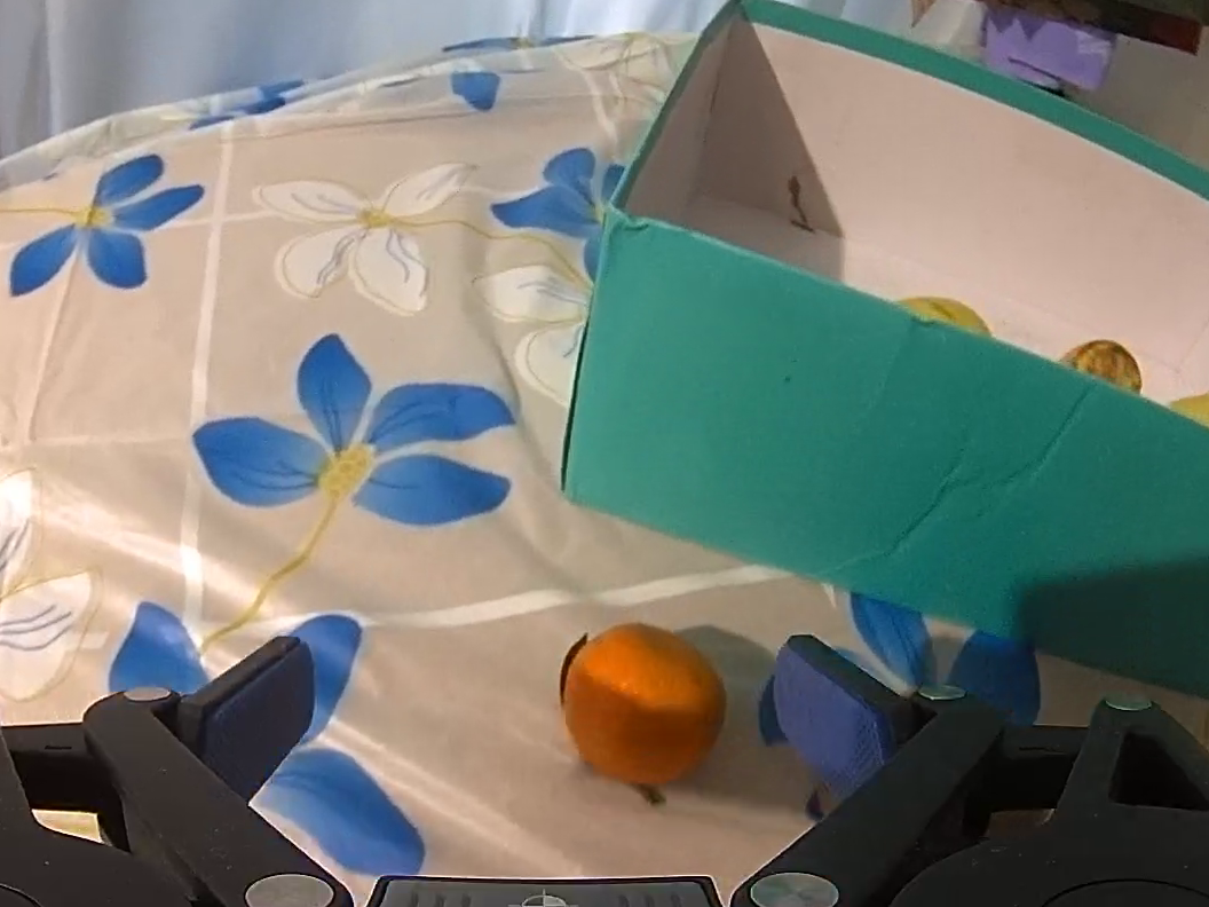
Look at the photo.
Q1. With the camera turning rightward, would whatever is at the centre of the current view leave the shot later or earlier than the teal cardboard box seen at (939, 452)?
A1. earlier

Q2. If the image were flipped top to bottom before planning, on which side, left or right, would the teal cardboard box seen at (939, 452) appear?
A2. right

